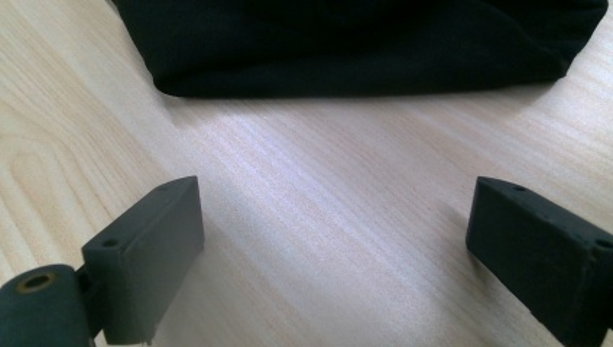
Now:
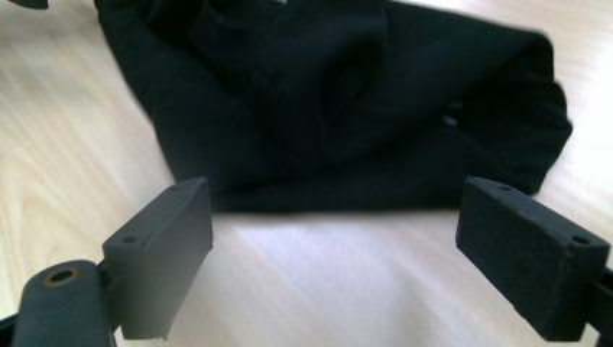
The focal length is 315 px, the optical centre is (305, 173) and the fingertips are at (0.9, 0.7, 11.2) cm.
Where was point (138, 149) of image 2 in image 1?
[100, 36]
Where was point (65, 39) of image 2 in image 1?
out of view
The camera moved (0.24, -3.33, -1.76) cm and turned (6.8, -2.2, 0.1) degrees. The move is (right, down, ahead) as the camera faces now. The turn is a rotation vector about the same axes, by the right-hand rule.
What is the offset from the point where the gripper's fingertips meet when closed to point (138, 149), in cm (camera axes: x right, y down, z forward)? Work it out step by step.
Match in image 1: (100, 36)
Lens distortion: small
With the camera's turn undone = (100, 36) rotated by (-6.8, 2.2, -0.1) degrees = (125, 81)
Disparity in y = 81 - 149 = -68 px
Pixels from centre = 81 - 173 = -92 px
Depth = (focal length * move down - pixels from centre * move ahead) / disparity = (315 * (-3.33) - (-92) * (-1.76)) / (-68) = (-1048.95 - 161.92) / (-68) = -1210.87 / (-68) = 17.8 cm
Right of the camera = (x - centre x) * depth / focal length = (138 - 305) * 17.8 / 315 = -9.4 cm
Down from the camera = (y - centre y) * depth / focal length = (149 - 173) * 17.8 / 315 = -1.4 cm
Offset = (right, down, depth) - fingertips = (-9.4, -1.4, 17.8) - (0.9, 0.7, 11.2) = (-10.3, -2.1, 6.6) cm
Would closing now pinch that exact spot? no
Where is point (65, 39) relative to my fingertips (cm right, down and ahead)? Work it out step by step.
Match in image 1: out of view, so can't triangulate
Estimated depth ~ 24.1 cm
Right of the camera ~ -18.6 cm
Down from the camera ~ -10.3 cm
Offset = (right, down, depth) - fingertips = (-18.6, -10.3, 24.1) - (0.9, 0.7, 11.2) = (-19.5, -11.0, 12.9) cm
Would closing now pinch that exact spot? no
